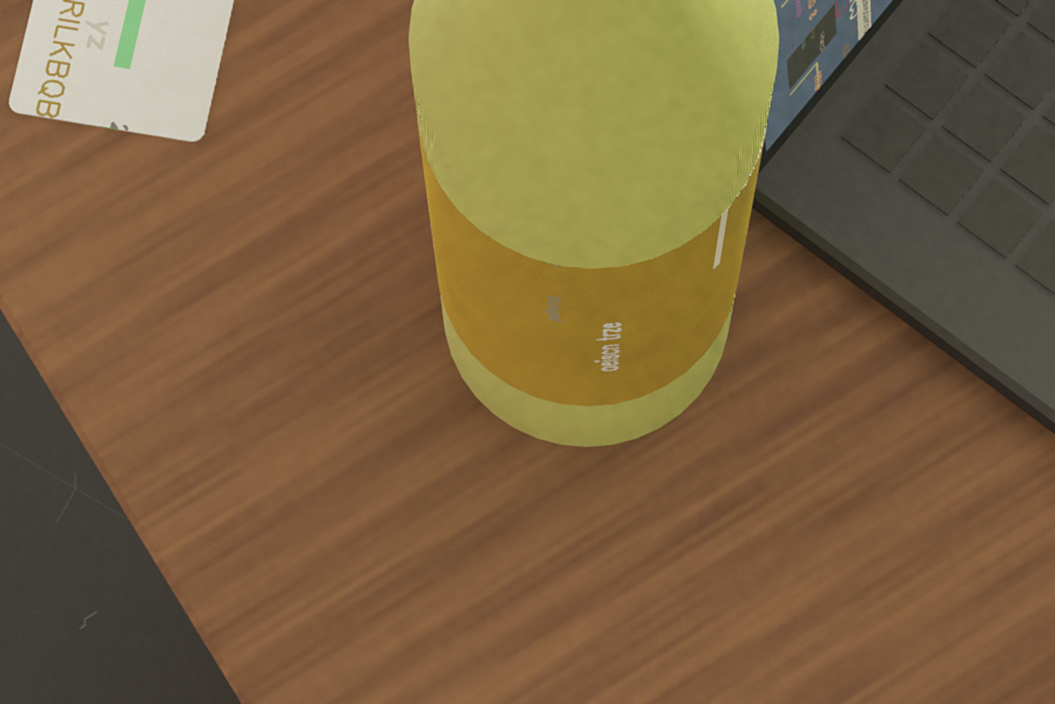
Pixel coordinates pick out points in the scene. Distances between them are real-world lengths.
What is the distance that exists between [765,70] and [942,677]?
0.218 meters

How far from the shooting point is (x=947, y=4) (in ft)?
2.622

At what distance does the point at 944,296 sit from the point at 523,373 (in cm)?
12.2

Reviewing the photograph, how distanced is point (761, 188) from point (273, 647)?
175 mm

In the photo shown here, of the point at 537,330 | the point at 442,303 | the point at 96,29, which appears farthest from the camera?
the point at 96,29

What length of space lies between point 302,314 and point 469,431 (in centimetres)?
5.5

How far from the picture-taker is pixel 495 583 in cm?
76.9

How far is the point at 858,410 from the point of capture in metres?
0.781

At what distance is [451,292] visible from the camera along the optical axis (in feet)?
2.343

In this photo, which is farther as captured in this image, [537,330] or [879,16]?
[879,16]

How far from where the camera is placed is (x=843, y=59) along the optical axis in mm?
788

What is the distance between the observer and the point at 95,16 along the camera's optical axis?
81.4 centimetres

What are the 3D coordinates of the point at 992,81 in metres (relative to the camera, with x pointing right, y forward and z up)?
(0.124, 0.793, 0.072)

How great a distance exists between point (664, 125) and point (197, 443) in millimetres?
236

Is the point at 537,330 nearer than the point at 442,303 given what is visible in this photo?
Yes

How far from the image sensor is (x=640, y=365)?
713 mm

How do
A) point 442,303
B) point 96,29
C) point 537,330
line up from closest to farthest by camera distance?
point 537,330
point 442,303
point 96,29

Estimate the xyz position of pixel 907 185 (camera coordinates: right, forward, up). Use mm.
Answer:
(100, 784, 44)

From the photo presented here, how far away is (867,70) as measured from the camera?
0.794 m

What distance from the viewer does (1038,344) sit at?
0.772 meters

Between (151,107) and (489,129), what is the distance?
0.235m

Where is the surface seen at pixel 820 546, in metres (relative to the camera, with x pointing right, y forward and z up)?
(0.076, 0.770, -0.050)

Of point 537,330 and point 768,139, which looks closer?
point 537,330
